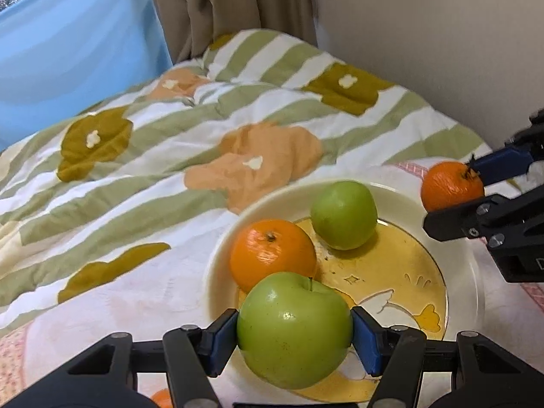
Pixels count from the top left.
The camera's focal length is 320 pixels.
the large green apple seen at 294,327_width = 5 cm
the small green apple seen at 344,211 width estimate = 5 cm
the plate depth from viewpoint = 24 cm
